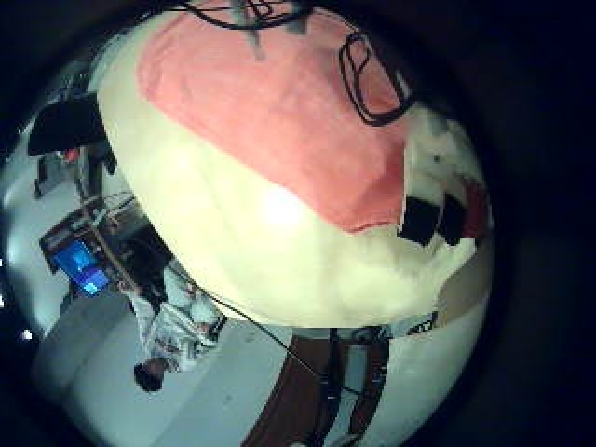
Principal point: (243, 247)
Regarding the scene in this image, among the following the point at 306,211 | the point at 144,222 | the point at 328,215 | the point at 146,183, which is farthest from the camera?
the point at 144,222

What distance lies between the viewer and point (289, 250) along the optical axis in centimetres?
14.8

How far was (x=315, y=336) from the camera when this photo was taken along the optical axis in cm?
48.3

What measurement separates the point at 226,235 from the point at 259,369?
163.5 cm

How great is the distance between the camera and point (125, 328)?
56.26 inches

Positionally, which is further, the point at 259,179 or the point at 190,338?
the point at 190,338

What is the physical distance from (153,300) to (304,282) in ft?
4.631

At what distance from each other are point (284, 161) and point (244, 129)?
0.037 meters

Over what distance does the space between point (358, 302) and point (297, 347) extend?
1.491m

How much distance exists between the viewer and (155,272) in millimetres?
1633

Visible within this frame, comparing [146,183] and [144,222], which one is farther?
[144,222]

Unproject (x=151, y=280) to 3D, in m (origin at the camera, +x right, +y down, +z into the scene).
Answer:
(-1.154, 0.410, 1.536)

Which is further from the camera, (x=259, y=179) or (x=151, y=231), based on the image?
(x=151, y=231)

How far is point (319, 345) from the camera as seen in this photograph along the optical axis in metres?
1.114

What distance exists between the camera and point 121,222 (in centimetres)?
187.8

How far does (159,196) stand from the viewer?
0.644ft

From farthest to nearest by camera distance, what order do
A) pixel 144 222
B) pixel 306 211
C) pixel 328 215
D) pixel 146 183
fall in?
1. pixel 144 222
2. pixel 146 183
3. pixel 306 211
4. pixel 328 215

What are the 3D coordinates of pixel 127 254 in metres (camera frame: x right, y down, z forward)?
(-1.577, 0.087, 1.551)

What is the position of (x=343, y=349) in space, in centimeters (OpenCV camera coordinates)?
(95.8, 97.3, 94.6)

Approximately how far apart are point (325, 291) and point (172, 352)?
50.66 inches

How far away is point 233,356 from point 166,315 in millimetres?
993

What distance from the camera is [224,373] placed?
1.254 metres

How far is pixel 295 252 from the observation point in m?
0.146
